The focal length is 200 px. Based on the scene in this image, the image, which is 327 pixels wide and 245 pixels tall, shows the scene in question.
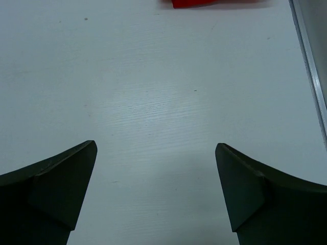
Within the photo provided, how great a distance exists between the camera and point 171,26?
0.384 m

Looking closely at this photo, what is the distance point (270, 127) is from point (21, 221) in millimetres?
346

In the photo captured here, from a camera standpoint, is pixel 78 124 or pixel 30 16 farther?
pixel 30 16

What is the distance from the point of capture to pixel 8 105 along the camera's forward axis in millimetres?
390

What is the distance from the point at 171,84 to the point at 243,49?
0.146 m

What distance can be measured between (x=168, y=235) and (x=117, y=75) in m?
0.292

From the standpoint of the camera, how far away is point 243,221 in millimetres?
100

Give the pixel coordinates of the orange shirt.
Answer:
(190, 2)

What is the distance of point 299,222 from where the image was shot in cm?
6.3

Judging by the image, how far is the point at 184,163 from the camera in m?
0.335

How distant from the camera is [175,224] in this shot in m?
0.319

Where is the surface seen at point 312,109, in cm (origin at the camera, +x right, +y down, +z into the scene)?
(24.7, -2.6, 32.9)

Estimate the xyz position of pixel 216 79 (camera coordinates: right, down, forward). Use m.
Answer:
(0.094, -0.082, 0.355)

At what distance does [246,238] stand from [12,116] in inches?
17.67

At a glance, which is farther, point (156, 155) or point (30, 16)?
point (30, 16)

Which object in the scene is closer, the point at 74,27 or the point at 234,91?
the point at 234,91

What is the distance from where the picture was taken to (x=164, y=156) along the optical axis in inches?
13.40

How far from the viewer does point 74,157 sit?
0.116 metres
